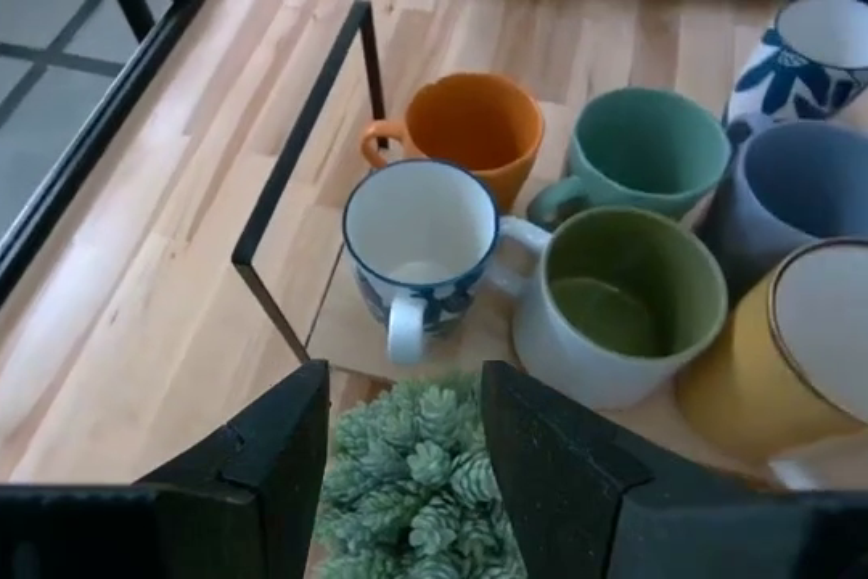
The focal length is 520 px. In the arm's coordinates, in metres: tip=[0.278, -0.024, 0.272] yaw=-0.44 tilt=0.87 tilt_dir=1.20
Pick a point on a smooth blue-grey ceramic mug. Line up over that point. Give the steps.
Smooth blue-grey ceramic mug: at (796, 198)
Where the gripper would land: (415, 500)
Gap right in the image: about 0.251 m
Gap up in the image: about 0.179 m
Image right, in the arm's axes = (cos(yaw), sin(yaw)) = (cos(-0.44), sin(-0.44)) = (0.905, -0.426)
Image up, in the arm's axes = (-sin(yaw), cos(yaw)) = (0.426, 0.905)
Move = gap right * image right + gap up * image up = 0.251 * (0.905, -0.426) + 0.179 * (0.426, 0.905) = (0.303, 0.055) m
Goal = tip + move = (0.278, -0.024) + (0.303, 0.055) = (0.581, 0.031) m
Length of the move = sqrt(0.303^2 + 0.055^2) = 0.308 m
Lined up to begin with (within 0.02 m)? 0.308 >= 0.02, so no
